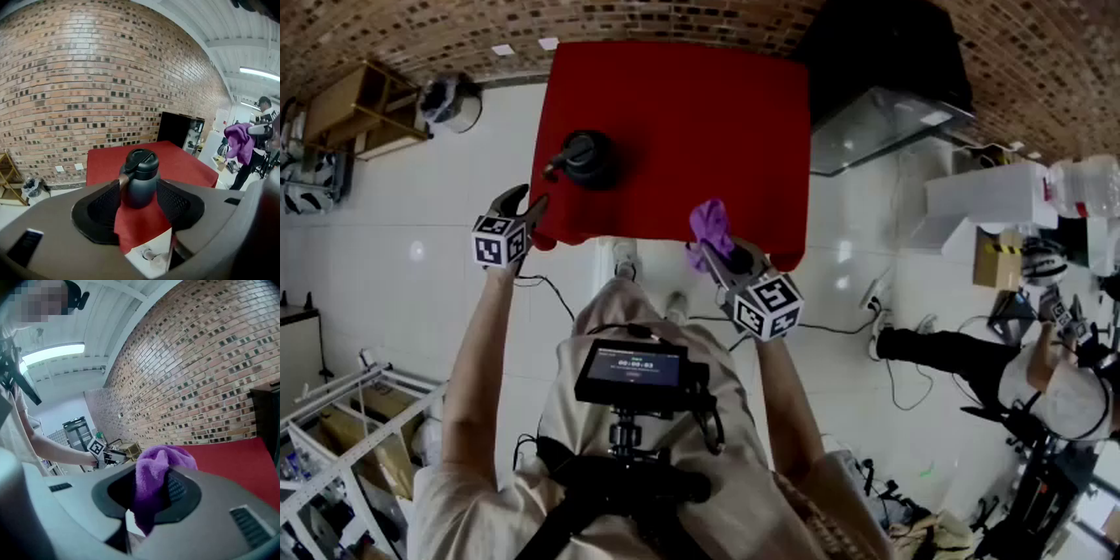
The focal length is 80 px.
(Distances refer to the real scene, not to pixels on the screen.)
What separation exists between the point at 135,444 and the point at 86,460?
165.8 cm

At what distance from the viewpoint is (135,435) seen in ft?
6.159

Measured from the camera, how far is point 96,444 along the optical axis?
14.25 inches

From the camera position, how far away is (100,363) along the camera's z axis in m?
1.706

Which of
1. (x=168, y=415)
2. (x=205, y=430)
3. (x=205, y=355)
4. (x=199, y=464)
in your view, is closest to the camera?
(x=199, y=464)

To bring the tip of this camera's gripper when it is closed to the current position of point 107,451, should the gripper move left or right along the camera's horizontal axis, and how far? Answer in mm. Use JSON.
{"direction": "left", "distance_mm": 168}

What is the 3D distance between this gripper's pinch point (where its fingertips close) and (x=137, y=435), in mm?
1726

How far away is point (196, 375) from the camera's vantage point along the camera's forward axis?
61.6 centimetres

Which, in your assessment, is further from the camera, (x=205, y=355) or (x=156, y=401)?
(x=156, y=401)

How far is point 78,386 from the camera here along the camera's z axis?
184.4 cm

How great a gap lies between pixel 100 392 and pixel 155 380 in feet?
8.331

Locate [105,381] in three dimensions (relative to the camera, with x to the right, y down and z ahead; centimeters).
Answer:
(-101.4, -108.2, 217.8)

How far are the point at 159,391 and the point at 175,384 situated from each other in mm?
229

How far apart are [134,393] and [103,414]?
2373mm

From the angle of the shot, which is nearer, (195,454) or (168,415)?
(195,454)

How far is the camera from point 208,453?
442 mm

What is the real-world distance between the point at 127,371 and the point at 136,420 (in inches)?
36.29

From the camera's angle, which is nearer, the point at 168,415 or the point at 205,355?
the point at 205,355

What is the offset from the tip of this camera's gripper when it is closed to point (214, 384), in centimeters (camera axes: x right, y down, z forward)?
(64.8, -37.0, 41.4)

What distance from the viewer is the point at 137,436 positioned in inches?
71.39

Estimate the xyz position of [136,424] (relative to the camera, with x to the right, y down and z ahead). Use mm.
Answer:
(-73, 95, 1674)

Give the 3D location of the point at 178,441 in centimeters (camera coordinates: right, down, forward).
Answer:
(52.3, 30.4, 105.0)

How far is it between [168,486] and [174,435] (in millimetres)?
1095

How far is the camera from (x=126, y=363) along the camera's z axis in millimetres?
1265

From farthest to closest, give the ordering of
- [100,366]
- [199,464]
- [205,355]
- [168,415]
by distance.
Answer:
[100,366], [168,415], [205,355], [199,464]

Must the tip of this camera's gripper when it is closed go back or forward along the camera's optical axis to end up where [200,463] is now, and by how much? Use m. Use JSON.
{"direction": "forward", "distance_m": 0.303}

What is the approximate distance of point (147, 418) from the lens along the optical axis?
1.366m
